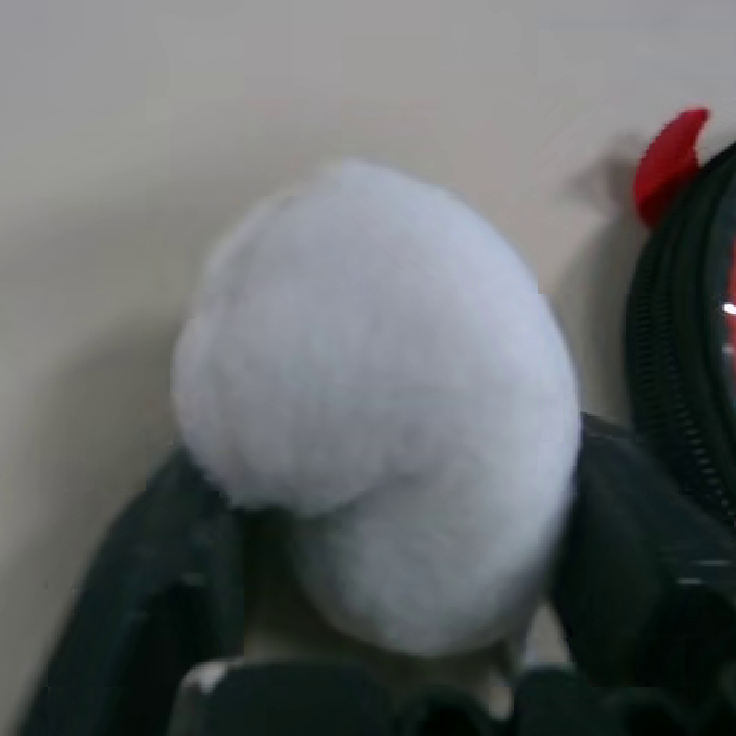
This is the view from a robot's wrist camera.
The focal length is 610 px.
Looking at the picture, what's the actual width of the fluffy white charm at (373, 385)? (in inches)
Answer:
About 2.3 in, judging by the image.
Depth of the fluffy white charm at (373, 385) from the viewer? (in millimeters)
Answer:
I'd say 65 mm.
